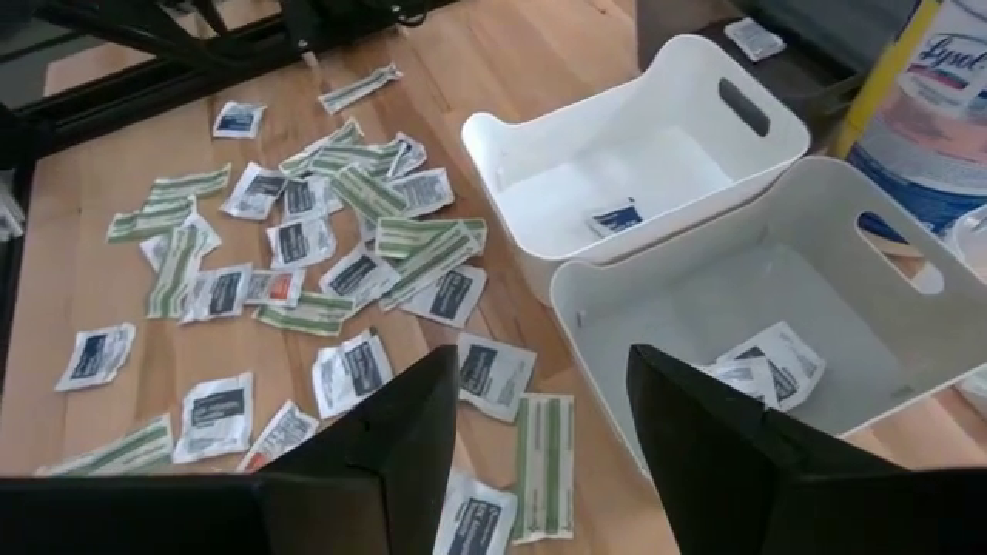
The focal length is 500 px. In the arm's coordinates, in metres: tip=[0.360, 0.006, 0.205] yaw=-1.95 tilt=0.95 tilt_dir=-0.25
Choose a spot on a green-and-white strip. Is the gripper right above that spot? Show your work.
Green-and-white strip: at (546, 410)
Where the gripper would land: (589, 508)
Offset right in the image ≈ -0.022 m
Offset up in the image ≈ 0.058 m
Image right, in the arm's axes = (cos(yaw), sin(yaw)) = (cos(-1.95), sin(-1.95)) = (-0.370, -0.929)
Image up, in the arm's axes = (-sin(yaw), cos(yaw)) = (0.929, -0.370)
Move = offset right · image right + offset up · image up = -0.022 · (-0.370, -0.929) + 0.058 · (0.929, -0.370) = (0.062, -0.001) m
Goal = tip + move = (0.360, 0.006) + (0.062, -0.001) = (0.422, 0.005) m
Length of the move = √(0.062² + (-0.001)²) = 0.062 m
Lined up (within 0.02 m)? 0.062 ≥ 0.02, so no
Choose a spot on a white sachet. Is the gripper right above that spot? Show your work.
White sachet: at (218, 406)
Where the gripper would land: (589, 508)
Offset right in the image ≈ -0.250 m
Offset up in the image ≈ 0.069 m
Image right, in the arm's axes = (cos(yaw), sin(yaw)) = (cos(-1.95), sin(-1.95)) = (-0.370, -0.929)
Image up, in the arm's axes = (-sin(yaw), cos(yaw)) = (0.929, -0.370)
Move = offset right · image right + offset up · image up = -0.250 · (-0.370, -0.929) + 0.069 · (0.929, -0.370) = (0.157, 0.207) m
Goal = tip + move = (0.360, 0.006) + (0.157, 0.207) = (0.517, 0.213) m
Length of the move = √(0.157² + 0.207²) = 0.260 m
Lined up (within 0.02 m)? 0.260 ≥ 0.02, so no
